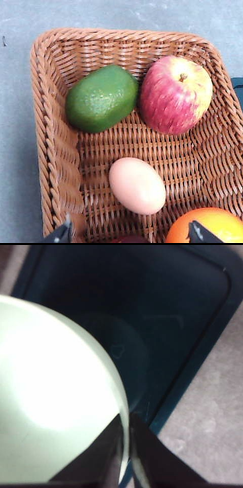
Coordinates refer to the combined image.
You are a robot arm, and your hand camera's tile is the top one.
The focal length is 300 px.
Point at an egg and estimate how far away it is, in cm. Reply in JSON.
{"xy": [138, 186], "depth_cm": 26.3}
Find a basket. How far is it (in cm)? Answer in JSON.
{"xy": [55, 152], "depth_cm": 25.0}
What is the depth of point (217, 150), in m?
0.314
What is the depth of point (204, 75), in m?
0.295
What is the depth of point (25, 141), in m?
0.310
